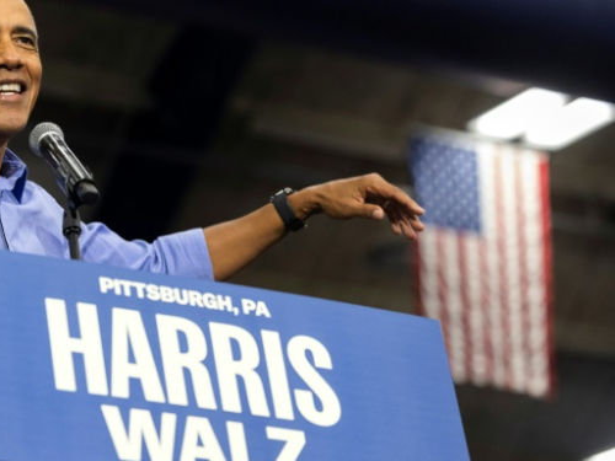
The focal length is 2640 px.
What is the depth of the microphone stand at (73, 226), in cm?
338.3
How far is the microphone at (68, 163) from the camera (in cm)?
342.2
